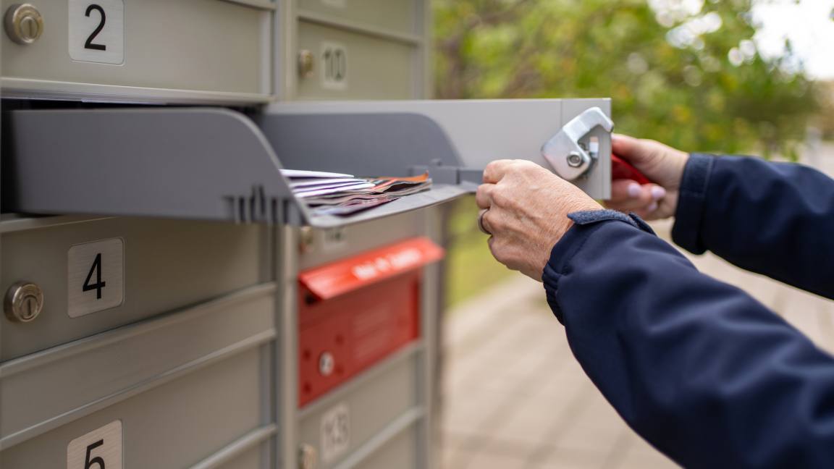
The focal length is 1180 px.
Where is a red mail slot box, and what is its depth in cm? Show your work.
Location: (358, 313)
Edge pixels: (298, 404), (426, 238)
Size in the image = √((426 − 298)² + (404 − 238)²) = 210 px
Actual size ≈ 28.6 cm
Depth = focal length × actual size / size in the image = 1180 × 28.6 / 210 = 160.7 cm
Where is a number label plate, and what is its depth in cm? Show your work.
Location: (95, 276)
Edge pixels: (82, 315), (108, 239)
Size in the image = √((108 − 82)² + (315 − 239)²) = 80 px
Actual size ≈ 7.7 cm
Depth = focal length × actual size / size in the image = 1180 × 7.7 / 80 = 113.6 cm
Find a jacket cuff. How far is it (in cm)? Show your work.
Location: (576, 244)
Edge pixels: (544, 285), (613, 210)
Size in the image = √((613 − 544)² + (285 − 210)²) = 102 px
Actual size ≈ 9.4 cm
Depth = focal length × actual size / size in the image = 1180 × 9.4 / 102 = 108.7 cm
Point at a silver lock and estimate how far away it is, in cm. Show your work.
Location: (571, 146)
Edge pixels: (555, 172), (601, 109)
Size in the image = √((601 − 555)² + (172 − 109)²) = 78 px
Actual size ≈ 8.0 cm
Depth = focal length × actual size / size in the image = 1180 × 8.0 / 78 = 121.0 cm
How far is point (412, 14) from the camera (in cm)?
169.0
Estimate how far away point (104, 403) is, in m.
1.14
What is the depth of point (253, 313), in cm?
136.3
